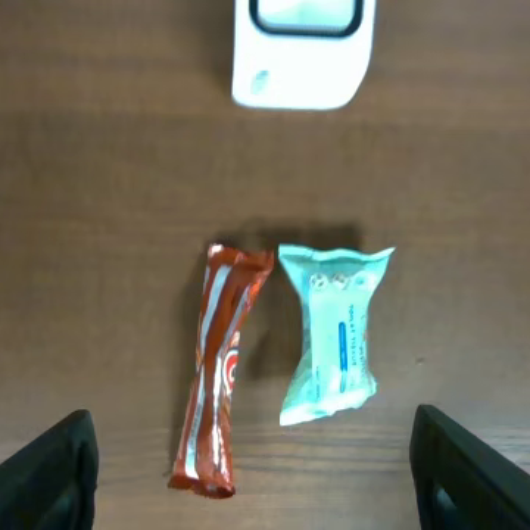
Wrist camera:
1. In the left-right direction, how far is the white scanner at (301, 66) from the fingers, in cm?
Right by 2.9 centimetres.
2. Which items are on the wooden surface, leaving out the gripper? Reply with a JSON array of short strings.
["shiny brown wrapped packet", "light teal wrapped packet", "white device with a dark-rimmed window"]
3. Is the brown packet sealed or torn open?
The brown packet looks sealed.
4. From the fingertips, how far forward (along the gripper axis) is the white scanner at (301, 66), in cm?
Approximately 26.8 centimetres.
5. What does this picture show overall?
A gripper's two dark fingers reach in over a brown wooden surface holding two small wrapped packets, one brown and one light teal, with part of a white device at the top.
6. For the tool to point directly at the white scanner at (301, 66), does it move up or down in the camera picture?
Up.
